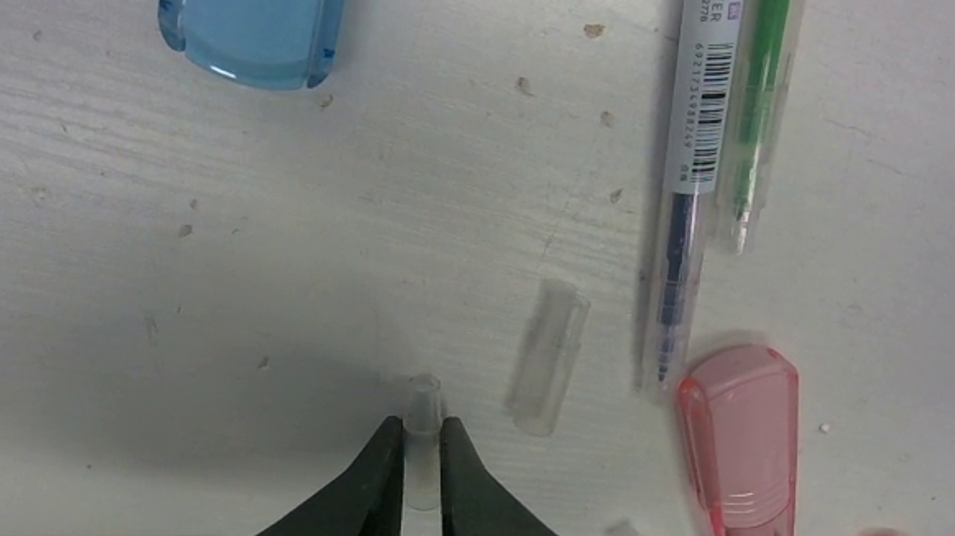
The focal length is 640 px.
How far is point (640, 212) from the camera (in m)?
0.133
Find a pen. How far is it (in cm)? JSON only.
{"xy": [760, 99], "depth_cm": 12.3}
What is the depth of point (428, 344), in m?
0.141
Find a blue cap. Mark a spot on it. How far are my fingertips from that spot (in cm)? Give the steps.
Where the fingertips would meet: at (415, 464), depth ≈ 14.8 cm
Blue cap: at (255, 20), depth ≈ 9.5 cm
Ahead = object depth − fingertip depth = 9.5 − 14.8 = -5.3 cm
Right of the fingertips ≈ -2.1 cm
Down from the fingertips ≈ -7.5 cm
Distance = √(ahead² + right² + down²) = √((-5.3)² + (-2.1)² + (-7.5)²) = 9.4 cm
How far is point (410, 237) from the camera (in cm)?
12.9
